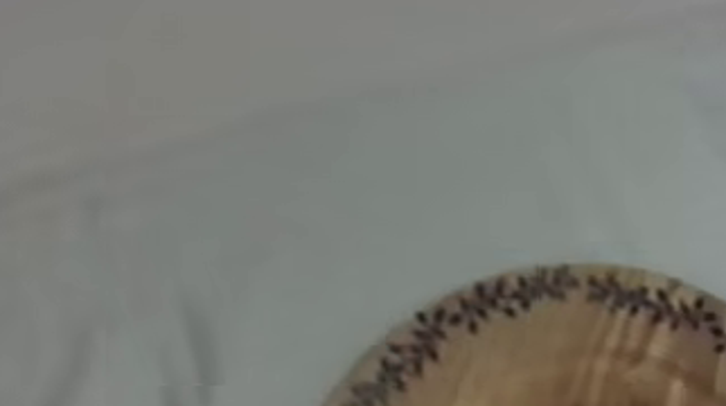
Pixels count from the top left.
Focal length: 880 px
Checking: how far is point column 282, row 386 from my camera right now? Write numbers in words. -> Forty-nine centimetres
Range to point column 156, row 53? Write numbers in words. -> Forty-eight centimetres
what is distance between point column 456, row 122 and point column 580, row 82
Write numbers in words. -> Nine centimetres
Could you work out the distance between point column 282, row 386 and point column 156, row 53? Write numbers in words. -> Twenty centimetres
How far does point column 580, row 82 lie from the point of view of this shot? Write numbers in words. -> Fifty-eight centimetres
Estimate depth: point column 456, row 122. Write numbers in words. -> Fifty-seven centimetres
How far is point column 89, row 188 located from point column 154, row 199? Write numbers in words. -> Four centimetres
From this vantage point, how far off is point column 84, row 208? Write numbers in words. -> Fifty-five centimetres
